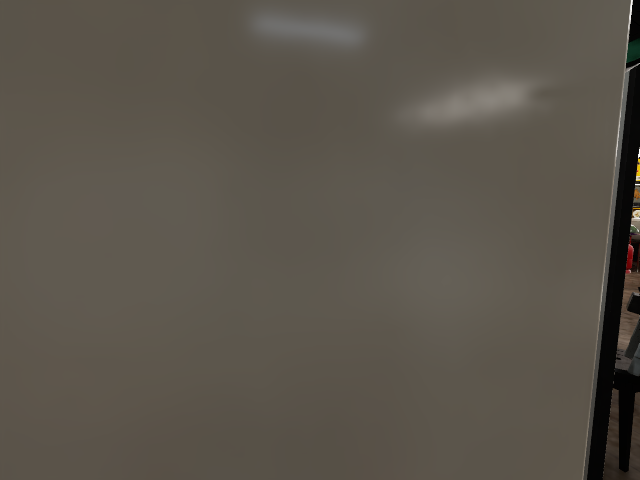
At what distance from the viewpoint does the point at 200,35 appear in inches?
4.12

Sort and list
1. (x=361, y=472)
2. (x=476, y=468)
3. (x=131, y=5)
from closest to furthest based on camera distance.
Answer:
(x=131, y=5) → (x=361, y=472) → (x=476, y=468)

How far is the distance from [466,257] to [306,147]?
0.271ft

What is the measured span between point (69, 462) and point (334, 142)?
0.131 metres

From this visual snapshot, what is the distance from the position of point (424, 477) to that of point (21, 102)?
199 mm

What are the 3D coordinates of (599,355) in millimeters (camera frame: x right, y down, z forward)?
(542, 224, 681)

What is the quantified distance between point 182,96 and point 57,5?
0.036 meters

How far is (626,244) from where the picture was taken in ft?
2.085

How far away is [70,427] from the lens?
4.15 inches

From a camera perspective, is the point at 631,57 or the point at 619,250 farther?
the point at 619,250

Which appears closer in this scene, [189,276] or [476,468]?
[189,276]

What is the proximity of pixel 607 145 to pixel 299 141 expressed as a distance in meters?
0.155

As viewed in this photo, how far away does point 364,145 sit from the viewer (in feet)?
0.416

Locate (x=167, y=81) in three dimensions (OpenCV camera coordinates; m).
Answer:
(-0.045, -0.047, 0.103)

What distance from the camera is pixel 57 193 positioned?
97 mm

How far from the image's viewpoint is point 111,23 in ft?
0.318

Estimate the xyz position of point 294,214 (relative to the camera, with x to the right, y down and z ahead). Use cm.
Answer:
(-0.9, -0.9, 12.1)

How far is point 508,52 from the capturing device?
14.4 cm

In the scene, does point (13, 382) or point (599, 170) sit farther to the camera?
point (599, 170)

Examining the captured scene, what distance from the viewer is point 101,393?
10.7 centimetres

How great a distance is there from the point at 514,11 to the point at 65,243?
0.182 metres

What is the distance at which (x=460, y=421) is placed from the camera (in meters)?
0.159

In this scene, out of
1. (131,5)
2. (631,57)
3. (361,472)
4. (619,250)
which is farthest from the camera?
(619,250)
